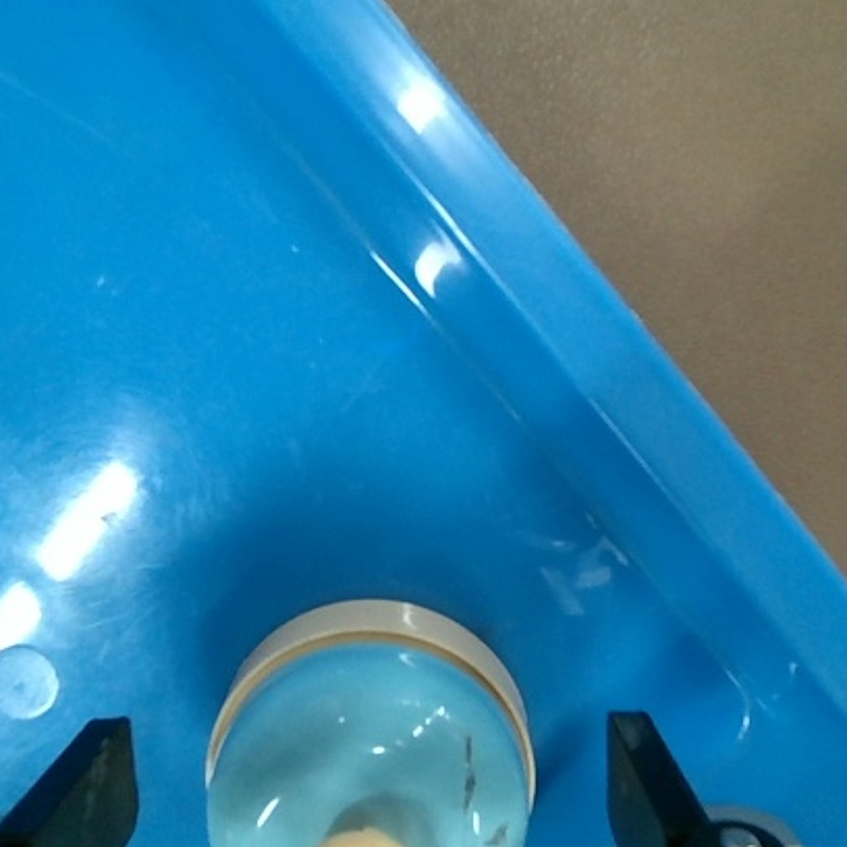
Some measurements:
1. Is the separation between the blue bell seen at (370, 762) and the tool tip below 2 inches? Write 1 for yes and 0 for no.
1
